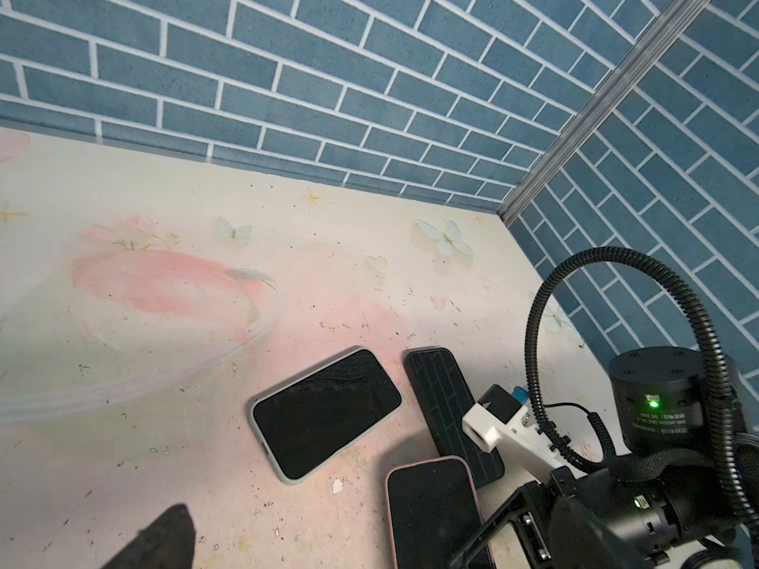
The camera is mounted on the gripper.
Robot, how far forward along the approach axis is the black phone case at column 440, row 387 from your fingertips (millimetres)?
276
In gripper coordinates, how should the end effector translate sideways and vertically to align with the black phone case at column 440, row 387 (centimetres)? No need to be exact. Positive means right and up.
[9, -18]
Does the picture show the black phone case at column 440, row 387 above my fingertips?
yes
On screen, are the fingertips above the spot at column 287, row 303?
no
